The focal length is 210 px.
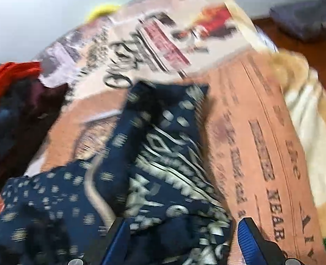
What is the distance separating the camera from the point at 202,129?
0.206 meters

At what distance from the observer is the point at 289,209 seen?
11.9cm

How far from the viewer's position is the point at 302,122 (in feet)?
0.616

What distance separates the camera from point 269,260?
6.4 cm

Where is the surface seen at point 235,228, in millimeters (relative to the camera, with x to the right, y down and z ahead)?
(47, 61, 122)

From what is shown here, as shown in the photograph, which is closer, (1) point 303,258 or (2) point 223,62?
(1) point 303,258

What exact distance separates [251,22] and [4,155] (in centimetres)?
64.2

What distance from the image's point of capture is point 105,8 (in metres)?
1.213

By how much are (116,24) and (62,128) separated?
1.231 feet

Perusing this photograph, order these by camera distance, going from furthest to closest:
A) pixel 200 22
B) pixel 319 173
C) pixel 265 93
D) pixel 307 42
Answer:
pixel 307 42 > pixel 200 22 > pixel 265 93 > pixel 319 173

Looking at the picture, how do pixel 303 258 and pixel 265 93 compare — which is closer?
pixel 303 258

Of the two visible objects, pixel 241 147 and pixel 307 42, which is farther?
pixel 307 42

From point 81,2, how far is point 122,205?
1458 mm

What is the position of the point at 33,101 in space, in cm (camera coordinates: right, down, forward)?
(-26.6, -7.4, 38.0)

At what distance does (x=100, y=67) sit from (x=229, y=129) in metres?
0.410

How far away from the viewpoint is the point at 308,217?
0.118 meters

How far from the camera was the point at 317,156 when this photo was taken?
0.162 meters

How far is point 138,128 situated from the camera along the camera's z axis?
194 millimetres

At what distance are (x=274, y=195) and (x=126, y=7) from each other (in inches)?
26.56

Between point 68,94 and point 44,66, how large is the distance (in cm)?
29.7

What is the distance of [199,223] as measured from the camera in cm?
11.9

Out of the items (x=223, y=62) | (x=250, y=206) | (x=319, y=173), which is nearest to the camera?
(x=250, y=206)

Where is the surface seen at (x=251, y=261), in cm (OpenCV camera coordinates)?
(4.0, 5.7, 7.7)
